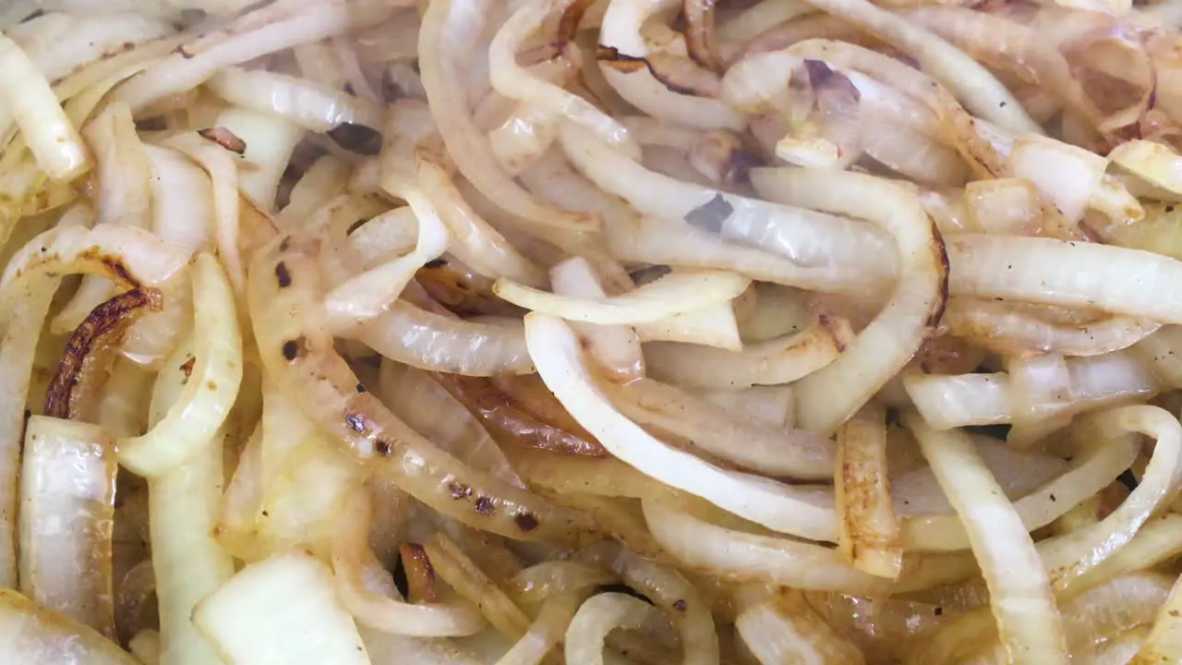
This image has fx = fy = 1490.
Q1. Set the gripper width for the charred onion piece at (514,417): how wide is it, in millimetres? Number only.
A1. 7

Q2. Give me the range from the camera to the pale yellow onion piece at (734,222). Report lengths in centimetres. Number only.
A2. 25.8

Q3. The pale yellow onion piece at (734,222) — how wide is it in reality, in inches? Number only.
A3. 0.5

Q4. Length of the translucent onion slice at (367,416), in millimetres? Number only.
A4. 68

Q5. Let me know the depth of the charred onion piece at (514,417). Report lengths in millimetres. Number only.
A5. 256

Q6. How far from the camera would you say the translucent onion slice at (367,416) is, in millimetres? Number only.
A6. 243

